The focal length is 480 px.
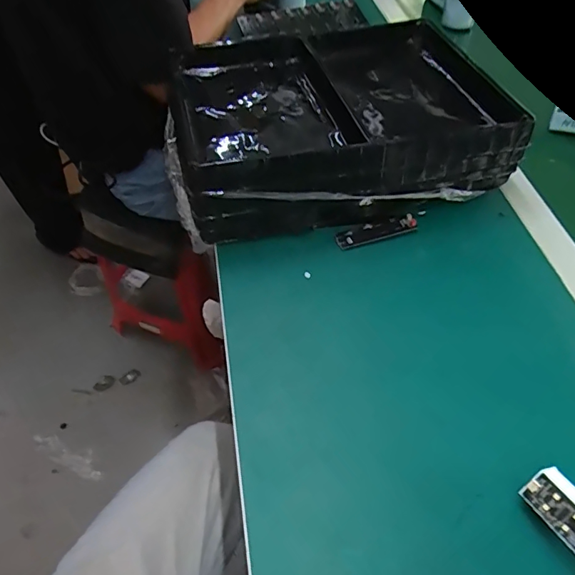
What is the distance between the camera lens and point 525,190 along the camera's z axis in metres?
0.57

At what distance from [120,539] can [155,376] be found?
2.450 ft

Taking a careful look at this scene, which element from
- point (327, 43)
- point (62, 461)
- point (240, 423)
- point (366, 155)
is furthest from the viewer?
point (62, 461)

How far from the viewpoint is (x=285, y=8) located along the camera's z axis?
0.78m

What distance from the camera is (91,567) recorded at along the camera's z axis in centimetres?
49.1

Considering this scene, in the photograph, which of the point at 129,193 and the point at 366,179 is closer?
the point at 366,179

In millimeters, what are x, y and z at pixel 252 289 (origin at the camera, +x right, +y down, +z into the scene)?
(-36, 2, 485)

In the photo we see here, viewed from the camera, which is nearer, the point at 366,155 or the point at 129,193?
the point at 366,155

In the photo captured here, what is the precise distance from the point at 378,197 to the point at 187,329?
75.0cm

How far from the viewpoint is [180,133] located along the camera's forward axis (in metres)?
0.54

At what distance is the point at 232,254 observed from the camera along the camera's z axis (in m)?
0.52

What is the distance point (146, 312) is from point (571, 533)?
105.6 centimetres

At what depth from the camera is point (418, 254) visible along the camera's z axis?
1.695 ft

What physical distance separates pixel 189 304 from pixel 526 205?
758 mm

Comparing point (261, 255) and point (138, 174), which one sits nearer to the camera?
point (261, 255)

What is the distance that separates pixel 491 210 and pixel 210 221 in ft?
1.05

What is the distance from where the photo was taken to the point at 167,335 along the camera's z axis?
1196 millimetres

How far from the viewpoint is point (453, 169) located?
20.71 inches

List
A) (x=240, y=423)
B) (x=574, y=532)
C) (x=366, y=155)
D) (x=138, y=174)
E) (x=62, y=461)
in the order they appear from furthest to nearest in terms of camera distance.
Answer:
(x=62, y=461), (x=138, y=174), (x=366, y=155), (x=240, y=423), (x=574, y=532)

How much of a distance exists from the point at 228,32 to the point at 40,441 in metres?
0.96

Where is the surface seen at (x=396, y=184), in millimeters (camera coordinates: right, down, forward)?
(118, -111, 521)

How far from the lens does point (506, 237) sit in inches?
20.85

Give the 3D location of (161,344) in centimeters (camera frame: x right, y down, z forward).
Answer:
(-31.6, 14.2, 120.9)
